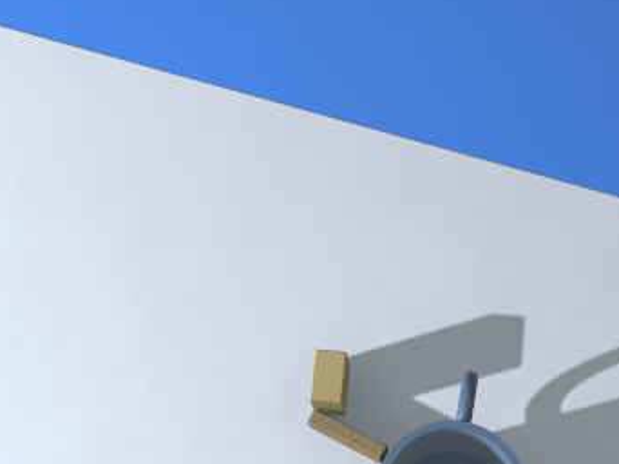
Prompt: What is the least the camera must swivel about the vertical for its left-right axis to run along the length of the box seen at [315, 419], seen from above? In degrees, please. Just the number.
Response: 28

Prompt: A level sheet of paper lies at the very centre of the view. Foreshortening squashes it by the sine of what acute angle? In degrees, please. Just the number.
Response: 73

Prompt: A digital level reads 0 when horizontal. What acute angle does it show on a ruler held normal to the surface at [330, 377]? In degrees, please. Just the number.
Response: 90

